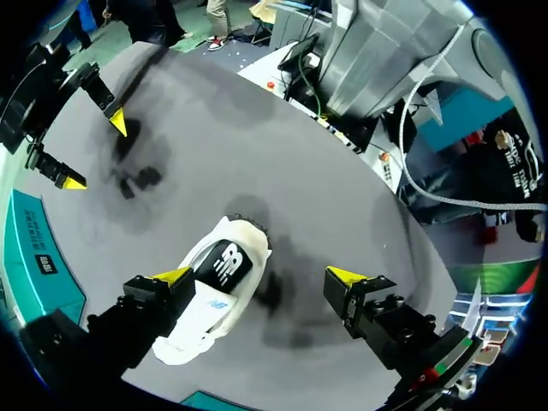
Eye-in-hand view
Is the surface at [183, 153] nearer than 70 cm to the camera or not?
yes
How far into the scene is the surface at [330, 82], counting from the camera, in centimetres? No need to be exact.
54 cm
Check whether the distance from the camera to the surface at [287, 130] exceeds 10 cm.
yes
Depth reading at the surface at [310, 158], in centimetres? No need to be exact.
33 cm
